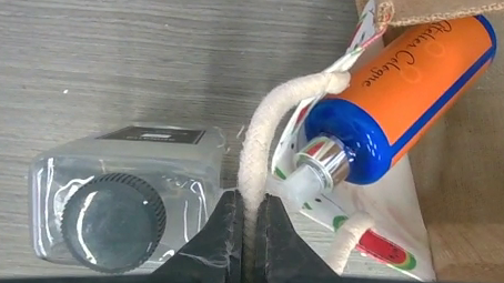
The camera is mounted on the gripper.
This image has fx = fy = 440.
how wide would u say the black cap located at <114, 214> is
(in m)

approx. 0.035 meters

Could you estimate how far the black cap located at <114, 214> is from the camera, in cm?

approx. 14.9 centimeters

